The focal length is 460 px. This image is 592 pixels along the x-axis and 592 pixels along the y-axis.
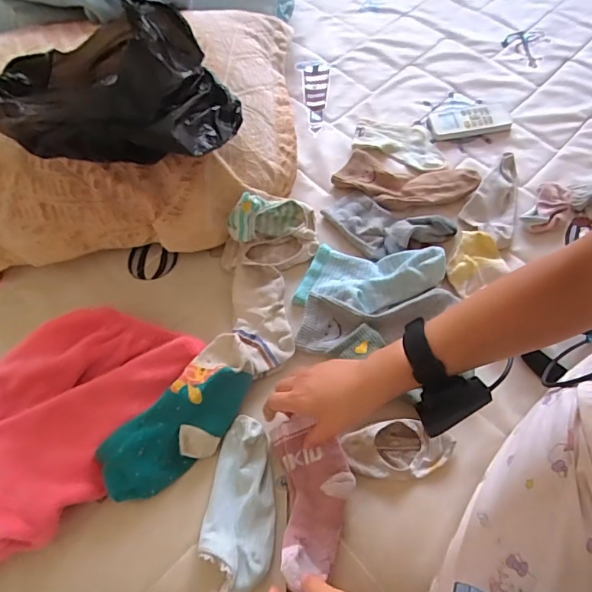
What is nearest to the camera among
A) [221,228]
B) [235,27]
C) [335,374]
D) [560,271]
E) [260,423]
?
[560,271]

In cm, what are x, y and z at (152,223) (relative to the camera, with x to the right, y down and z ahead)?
(-18.1, -9.3, 62.8)

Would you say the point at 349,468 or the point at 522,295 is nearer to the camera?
the point at 522,295

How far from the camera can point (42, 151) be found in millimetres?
546

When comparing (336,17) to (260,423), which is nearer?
(260,423)

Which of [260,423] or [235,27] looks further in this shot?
[235,27]

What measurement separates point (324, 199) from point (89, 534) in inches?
20.04

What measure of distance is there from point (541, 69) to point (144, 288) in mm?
765

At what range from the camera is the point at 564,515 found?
0.348m

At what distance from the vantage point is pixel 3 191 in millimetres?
607

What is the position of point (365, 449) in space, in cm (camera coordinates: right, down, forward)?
(8.0, 17.2, 49.7)

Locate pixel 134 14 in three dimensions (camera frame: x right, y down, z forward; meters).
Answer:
(-0.137, -0.246, 0.430)

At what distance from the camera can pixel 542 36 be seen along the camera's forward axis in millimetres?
824

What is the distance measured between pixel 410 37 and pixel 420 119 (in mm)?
211

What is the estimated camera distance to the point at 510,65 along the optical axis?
2.608 ft

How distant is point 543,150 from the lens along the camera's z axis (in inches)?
27.13

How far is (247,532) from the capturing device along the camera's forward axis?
46.7 centimetres

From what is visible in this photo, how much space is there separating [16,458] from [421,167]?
2.060 feet

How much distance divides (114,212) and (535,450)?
56.7 cm

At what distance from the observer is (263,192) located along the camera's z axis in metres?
0.628

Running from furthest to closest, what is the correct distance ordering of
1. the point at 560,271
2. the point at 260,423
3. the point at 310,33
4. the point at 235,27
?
1. the point at 310,33
2. the point at 235,27
3. the point at 260,423
4. the point at 560,271

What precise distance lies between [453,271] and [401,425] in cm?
21.9

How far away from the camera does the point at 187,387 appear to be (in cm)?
51.1
